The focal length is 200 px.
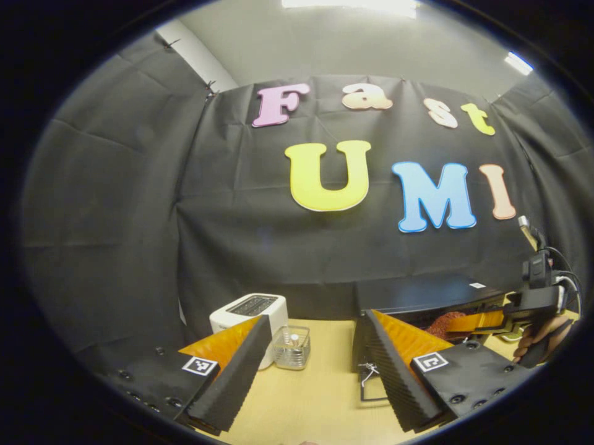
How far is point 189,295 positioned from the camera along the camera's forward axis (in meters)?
0.74

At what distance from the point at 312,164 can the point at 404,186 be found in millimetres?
385

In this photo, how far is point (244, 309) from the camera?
0.43 m

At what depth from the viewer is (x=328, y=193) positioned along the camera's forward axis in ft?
2.40

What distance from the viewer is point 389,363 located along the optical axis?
6.7 centimetres

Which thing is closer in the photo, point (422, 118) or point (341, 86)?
point (422, 118)

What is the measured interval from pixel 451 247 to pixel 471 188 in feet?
1.10

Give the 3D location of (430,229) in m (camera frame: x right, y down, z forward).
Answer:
(0.516, 0.029, 0.643)

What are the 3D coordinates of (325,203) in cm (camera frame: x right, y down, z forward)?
(10.6, -8.3, 72.6)

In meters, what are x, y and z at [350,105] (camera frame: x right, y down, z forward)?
(0.258, -0.682, 0.815)

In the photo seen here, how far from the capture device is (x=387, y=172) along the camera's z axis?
28.09 inches

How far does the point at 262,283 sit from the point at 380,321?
66.8 cm

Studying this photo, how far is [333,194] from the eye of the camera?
0.73 meters

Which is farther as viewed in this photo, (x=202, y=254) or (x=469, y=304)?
(x=202, y=254)

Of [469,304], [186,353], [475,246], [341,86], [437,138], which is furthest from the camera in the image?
[341,86]

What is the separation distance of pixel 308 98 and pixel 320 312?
3.845ft

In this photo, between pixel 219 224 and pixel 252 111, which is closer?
pixel 219 224

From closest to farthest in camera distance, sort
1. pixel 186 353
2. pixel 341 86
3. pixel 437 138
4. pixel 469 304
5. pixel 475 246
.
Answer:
pixel 186 353, pixel 469 304, pixel 475 246, pixel 437 138, pixel 341 86

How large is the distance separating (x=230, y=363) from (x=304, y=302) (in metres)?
0.68

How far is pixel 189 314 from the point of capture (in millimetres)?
717

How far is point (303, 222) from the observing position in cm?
73.3

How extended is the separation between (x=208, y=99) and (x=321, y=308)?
146.9cm

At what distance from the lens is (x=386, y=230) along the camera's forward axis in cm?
67.9
